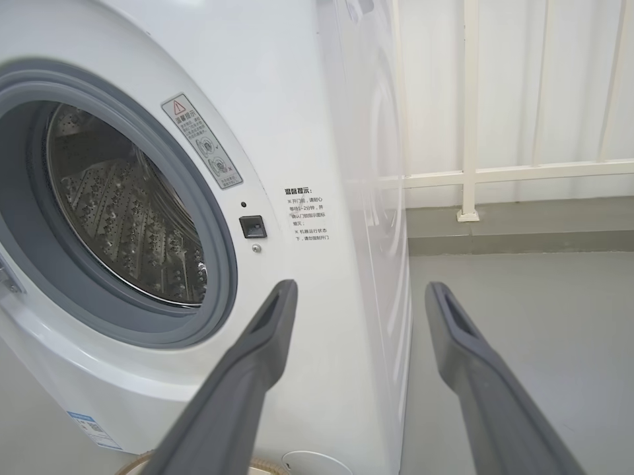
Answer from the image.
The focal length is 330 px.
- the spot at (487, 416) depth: 5.9 centimetres.
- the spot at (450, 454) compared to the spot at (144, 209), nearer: The spot at (450, 454).
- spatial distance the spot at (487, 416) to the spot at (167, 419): 53.9 centimetres.
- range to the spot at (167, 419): 48.1 centimetres.
